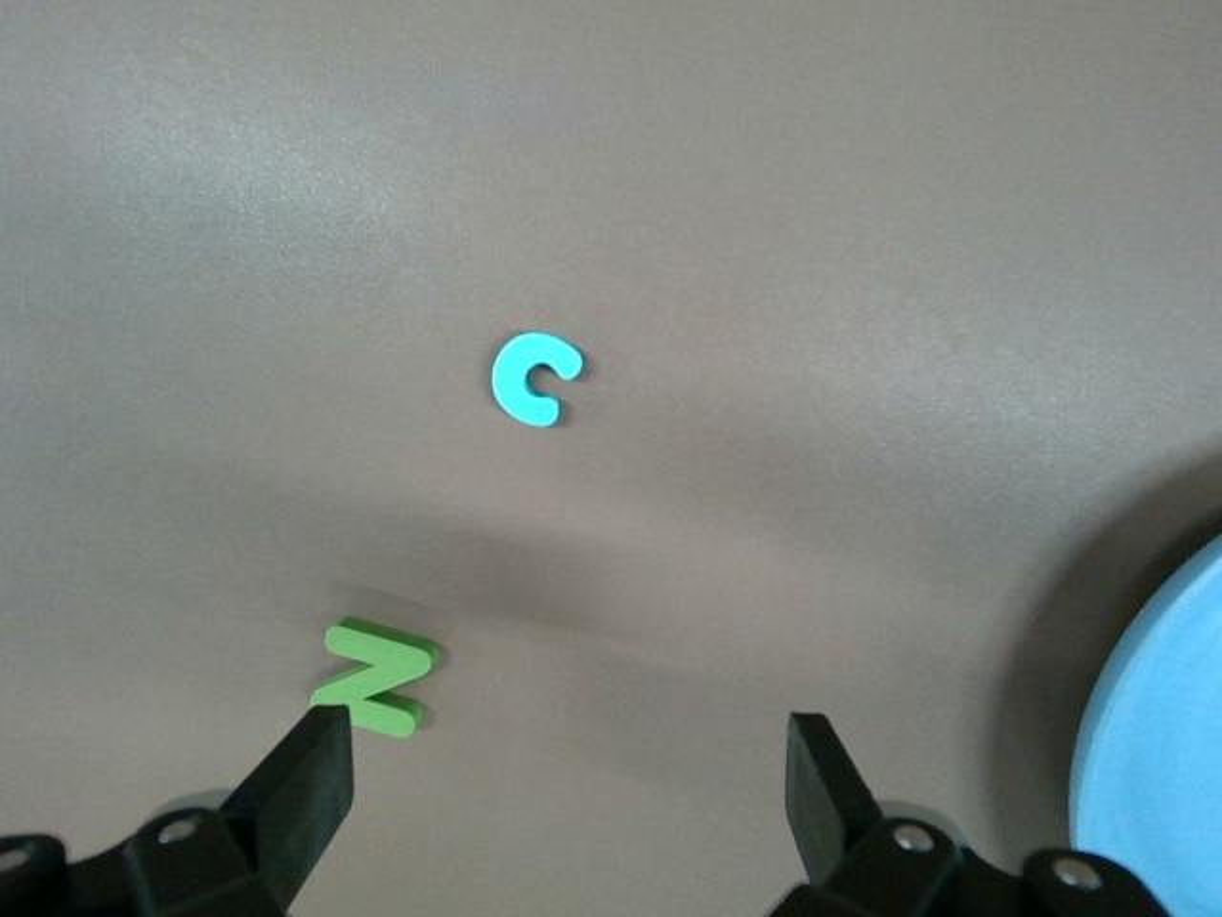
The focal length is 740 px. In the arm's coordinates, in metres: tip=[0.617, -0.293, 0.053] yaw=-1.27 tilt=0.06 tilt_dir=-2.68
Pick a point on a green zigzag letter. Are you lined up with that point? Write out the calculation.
Green zigzag letter: pixel (396, 658)
Where the gripper would land: (580, 645)
Gap right in the picture ≈ -0.053 m
Gap up in the picture ≈ 0.000 m
Picture right, in the arm's axes = (cos(yaw), sin(yaw)) = (cos(-1.27), sin(-1.27)) = (0.296, -0.955)
Picture up, in the arm's axes = (-sin(yaw), cos(yaw)) = (0.955, 0.296)
Move = gap right × picture right + gap up × picture up = -0.053 × (0.296, -0.955) + 0.000 × (0.955, 0.296) = (-0.016, 0.051) m
Goal = tip + move = (0.617, -0.293) + (-0.016, 0.051) = (0.601, -0.242) m
Distance to move = √((-0.016)² + 0.051²) = 0.053 m
Lined up (within 0.02 m)? 0.053 ≥ 0.02, so no
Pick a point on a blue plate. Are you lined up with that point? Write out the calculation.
Blue plate: pixel (1148, 755)
Where the gripper would land: (580, 645)
Gap right in the picture ≈ 0.173 m
Gap up in the picture ≈ -0.038 m
Picture right, in the arm's axes = (cos(yaw), sin(yaw)) = (cos(-1.27), sin(-1.27)) = (0.296, -0.955)
Picture up, in the arm's axes = (-sin(yaw), cos(yaw)) = (0.955, 0.296)
Move = gap right × picture right + gap up × picture up = 0.173 × (0.296, -0.955) + (-0.038) × (0.955, 0.296) = (0.015, -0.176) m
Goal = tip + move = (0.617, -0.293) + (0.015, -0.176) = (0.632, -0.469) m
Distance to move = √(0.015² + (-0.176)²) = 0.177 m
Lined up (within 0.02 m)? 0.177 ≥ 0.02, so no
